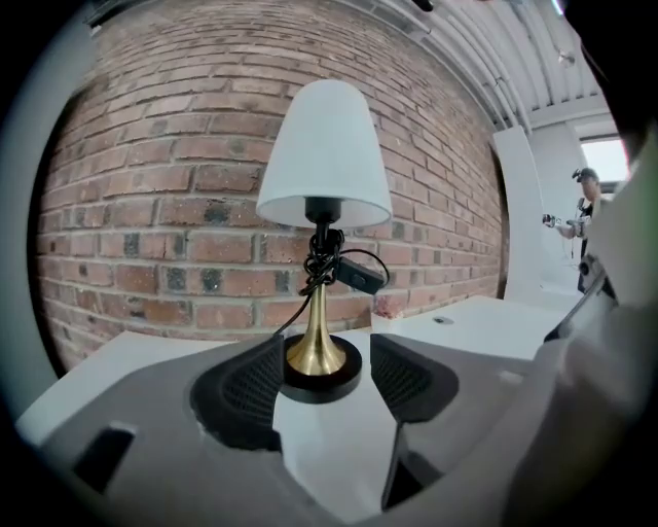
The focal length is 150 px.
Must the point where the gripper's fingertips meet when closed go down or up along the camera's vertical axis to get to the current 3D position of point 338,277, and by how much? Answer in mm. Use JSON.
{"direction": "up", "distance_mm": 35}

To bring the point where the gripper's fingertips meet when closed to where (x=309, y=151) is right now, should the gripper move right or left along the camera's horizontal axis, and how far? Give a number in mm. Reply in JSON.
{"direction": "left", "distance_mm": 25}

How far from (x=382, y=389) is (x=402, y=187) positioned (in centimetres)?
42.0

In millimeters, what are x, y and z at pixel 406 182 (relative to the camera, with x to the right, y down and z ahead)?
(206, -209, 362)

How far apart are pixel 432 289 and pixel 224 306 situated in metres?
0.54

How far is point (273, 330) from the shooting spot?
0.884 feet

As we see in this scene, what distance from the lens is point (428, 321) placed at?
35.8 cm

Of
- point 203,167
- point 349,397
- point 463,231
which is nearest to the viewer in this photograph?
point 349,397

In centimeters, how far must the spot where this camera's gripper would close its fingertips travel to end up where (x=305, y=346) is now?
10.3

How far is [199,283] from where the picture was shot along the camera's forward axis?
21.8cm

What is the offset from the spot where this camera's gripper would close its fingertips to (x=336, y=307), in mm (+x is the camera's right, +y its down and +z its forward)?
(8, 41, 202)

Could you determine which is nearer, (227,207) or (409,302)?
(227,207)

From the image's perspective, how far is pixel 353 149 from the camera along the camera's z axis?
0.12 m

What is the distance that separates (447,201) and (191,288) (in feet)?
2.40

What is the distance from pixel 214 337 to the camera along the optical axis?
0.23 m

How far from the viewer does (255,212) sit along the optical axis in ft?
0.80

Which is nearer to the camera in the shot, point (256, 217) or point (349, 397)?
point (349, 397)

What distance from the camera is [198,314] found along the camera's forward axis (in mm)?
218

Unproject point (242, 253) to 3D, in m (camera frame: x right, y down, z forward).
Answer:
(-0.146, -0.013, 0.241)

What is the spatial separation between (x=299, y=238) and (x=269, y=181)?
0.494 ft

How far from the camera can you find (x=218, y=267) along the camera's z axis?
0.23 metres

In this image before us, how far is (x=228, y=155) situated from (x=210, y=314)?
0.924ft

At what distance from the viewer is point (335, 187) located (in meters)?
0.11

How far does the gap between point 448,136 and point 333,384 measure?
2.932 feet

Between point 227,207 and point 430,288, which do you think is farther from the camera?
point 430,288

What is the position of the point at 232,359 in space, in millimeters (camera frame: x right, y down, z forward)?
(-46, 47, 60)

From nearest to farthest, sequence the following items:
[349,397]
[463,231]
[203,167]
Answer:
[349,397]
[203,167]
[463,231]
